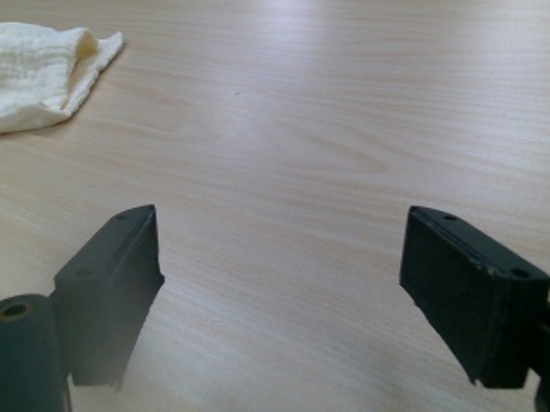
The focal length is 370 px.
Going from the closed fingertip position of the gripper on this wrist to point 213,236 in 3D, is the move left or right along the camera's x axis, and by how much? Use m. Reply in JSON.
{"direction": "left", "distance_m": 0.028}

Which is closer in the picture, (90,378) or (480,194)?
(90,378)

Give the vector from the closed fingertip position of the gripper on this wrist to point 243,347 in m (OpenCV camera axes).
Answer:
(-0.012, 0.043, 0.021)

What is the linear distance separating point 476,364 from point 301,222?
0.102 meters

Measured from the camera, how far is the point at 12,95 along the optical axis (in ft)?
0.894

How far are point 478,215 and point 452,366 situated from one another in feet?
0.224

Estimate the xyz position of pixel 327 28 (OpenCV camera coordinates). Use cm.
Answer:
(4.1, -14.0, 29.7)

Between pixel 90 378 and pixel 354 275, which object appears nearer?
pixel 90 378

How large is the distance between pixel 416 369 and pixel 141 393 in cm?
9.3

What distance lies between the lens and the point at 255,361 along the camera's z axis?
0.426ft

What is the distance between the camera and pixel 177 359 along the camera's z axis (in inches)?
5.20

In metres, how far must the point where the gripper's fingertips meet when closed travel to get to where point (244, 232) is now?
0.057

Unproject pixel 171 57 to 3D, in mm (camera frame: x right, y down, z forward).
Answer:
(-83, -119, 292)

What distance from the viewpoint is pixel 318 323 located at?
0.137 meters

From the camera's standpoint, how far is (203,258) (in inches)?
6.31

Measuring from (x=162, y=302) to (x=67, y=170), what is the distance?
0.375 ft

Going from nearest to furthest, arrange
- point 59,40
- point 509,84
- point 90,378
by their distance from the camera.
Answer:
1. point 90,378
2. point 509,84
3. point 59,40

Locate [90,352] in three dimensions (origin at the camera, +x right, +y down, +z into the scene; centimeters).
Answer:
(-3.3, 2.6, 6.4)

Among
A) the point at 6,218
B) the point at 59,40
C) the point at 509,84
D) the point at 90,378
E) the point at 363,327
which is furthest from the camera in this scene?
the point at 59,40

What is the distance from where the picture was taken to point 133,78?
276 millimetres

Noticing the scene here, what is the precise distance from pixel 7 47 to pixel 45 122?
0.262ft

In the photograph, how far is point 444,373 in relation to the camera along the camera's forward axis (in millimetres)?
124

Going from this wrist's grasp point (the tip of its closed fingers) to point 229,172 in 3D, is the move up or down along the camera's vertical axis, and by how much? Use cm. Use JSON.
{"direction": "up", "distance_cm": 2.6}

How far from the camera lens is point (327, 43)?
280 millimetres

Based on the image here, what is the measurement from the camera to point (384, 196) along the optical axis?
175 millimetres

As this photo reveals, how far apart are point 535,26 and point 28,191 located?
1.118ft
